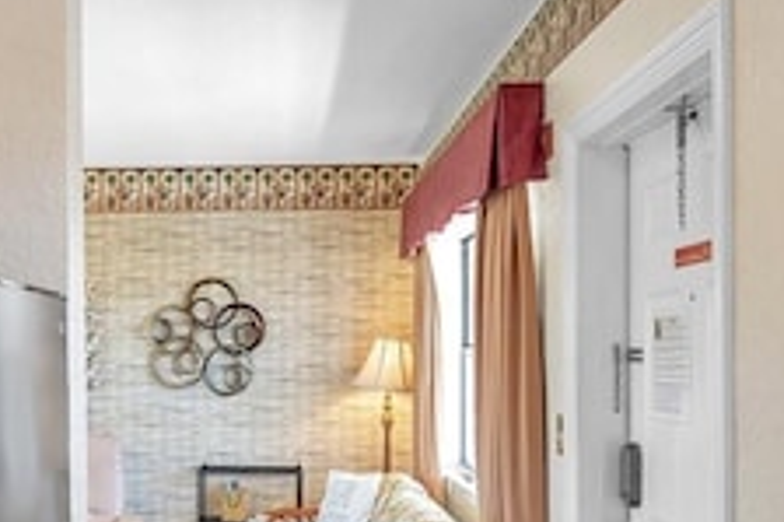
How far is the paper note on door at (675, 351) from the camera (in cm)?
248.8
